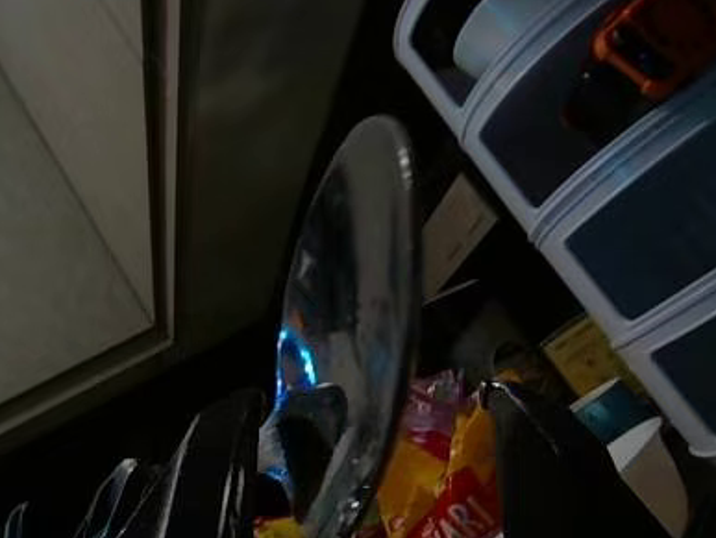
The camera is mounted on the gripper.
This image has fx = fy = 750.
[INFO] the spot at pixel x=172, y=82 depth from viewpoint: 88.4cm
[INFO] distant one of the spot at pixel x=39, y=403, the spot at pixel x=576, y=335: The spot at pixel x=39, y=403
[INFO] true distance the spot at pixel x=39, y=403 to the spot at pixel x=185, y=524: 143.3cm
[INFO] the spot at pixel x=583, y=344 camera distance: 83.0cm
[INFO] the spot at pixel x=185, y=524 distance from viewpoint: 7.5cm
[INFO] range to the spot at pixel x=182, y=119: 94.8cm
